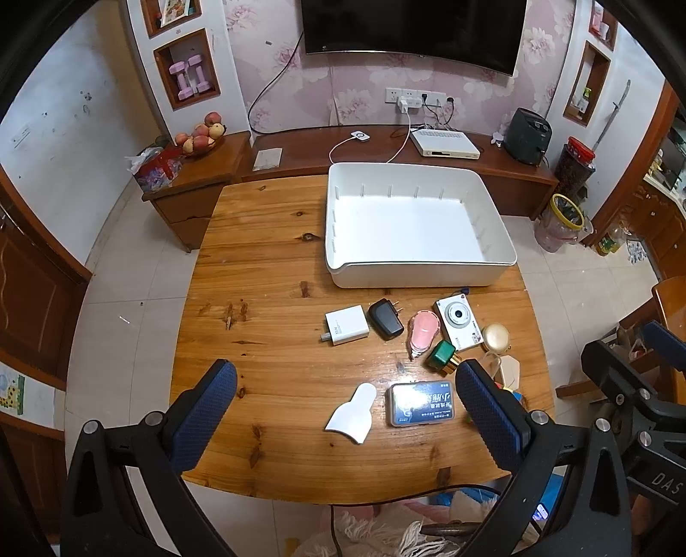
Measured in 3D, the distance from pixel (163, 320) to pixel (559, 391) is 1.954 m.
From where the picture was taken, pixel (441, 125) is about 1.205 m away.
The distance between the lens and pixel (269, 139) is 1.199 m.
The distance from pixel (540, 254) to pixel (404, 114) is 1.112 m.
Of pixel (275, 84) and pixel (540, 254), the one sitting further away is pixel (540, 254).
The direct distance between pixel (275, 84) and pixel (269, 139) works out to 0.314 m.
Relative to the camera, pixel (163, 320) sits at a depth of 1.102 m.
